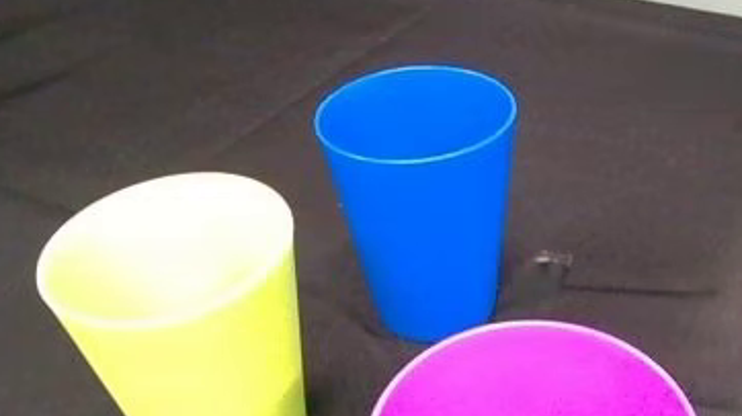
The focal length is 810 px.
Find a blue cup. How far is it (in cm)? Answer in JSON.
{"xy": [415, 140], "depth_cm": 29.4}
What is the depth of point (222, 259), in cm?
23.8
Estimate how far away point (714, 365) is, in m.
0.276
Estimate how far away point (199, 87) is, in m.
0.459
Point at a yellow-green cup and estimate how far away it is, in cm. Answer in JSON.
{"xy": [169, 275], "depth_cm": 23.6}
